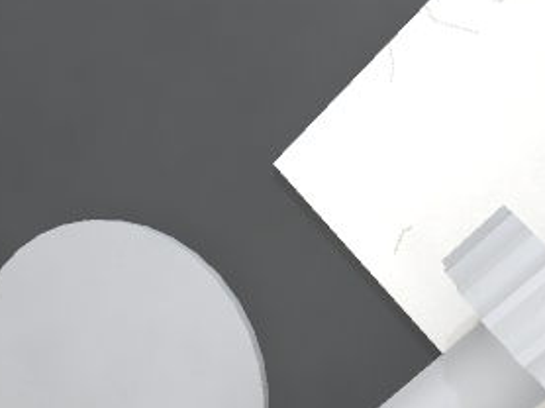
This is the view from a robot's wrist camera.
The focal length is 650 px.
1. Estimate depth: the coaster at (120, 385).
The coaster at (120, 385) sits about 184 mm away.
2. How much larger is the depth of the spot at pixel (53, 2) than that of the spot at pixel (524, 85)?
43 mm, approximately.
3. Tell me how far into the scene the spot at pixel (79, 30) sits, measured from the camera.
It's roughly 193 mm from the lens.
